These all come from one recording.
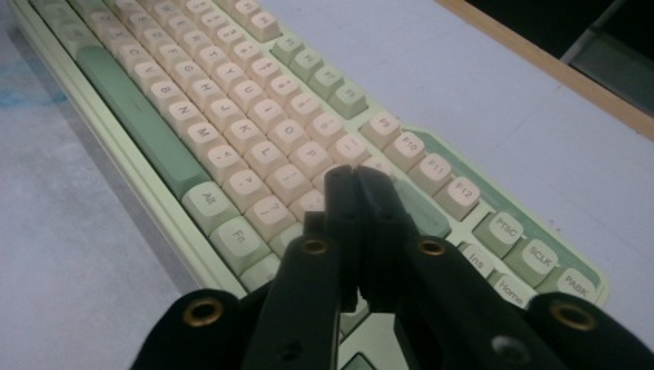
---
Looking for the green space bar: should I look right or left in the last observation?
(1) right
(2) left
2
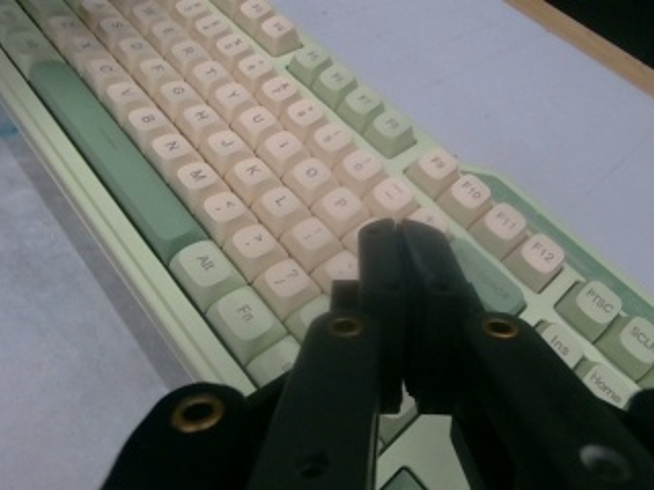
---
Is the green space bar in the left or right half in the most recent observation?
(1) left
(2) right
1
